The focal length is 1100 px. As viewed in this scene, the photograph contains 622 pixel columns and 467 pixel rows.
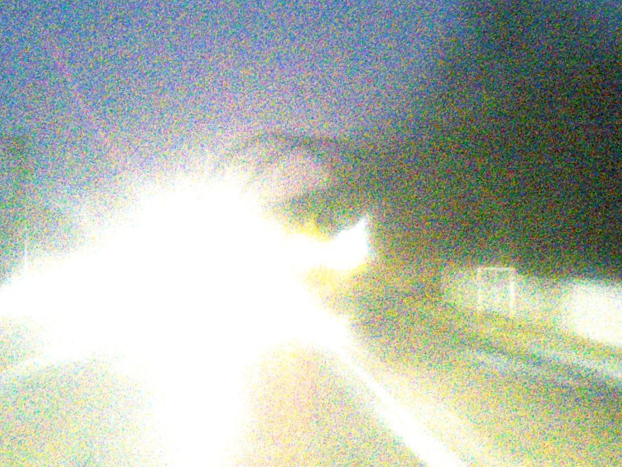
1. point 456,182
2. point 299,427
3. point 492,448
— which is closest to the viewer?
point 492,448

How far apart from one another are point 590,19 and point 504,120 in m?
4.07

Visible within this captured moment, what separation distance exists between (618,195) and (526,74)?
20.8 meters

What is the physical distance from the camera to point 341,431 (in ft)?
33.0

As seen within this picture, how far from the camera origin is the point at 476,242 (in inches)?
1337

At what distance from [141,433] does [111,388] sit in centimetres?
378

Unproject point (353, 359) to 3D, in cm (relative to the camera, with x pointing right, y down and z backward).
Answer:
(70, 198, -1812)

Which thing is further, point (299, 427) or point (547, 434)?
point (299, 427)

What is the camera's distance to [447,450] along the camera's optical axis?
29.7ft

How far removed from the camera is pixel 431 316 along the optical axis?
94.4ft

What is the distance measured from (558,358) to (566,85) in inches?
734

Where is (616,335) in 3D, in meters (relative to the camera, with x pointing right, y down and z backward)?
(4.74, 1.51, -17.25)

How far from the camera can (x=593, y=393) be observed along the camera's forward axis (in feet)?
38.7

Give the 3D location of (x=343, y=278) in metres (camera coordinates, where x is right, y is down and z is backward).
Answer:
(2.10, 2.77, -71.36)

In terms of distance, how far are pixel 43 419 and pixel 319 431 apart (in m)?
3.04

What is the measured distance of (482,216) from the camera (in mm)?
35414

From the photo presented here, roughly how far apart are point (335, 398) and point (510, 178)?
26.1 meters

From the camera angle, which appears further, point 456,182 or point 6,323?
point 456,182

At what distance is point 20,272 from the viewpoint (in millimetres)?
40519

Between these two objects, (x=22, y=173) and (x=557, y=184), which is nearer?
(x=557, y=184)

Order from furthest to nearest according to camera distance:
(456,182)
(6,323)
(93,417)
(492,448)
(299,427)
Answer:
1. (456,182)
2. (6,323)
3. (93,417)
4. (299,427)
5. (492,448)

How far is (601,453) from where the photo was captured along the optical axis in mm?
7848

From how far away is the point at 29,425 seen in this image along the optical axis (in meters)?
10.7
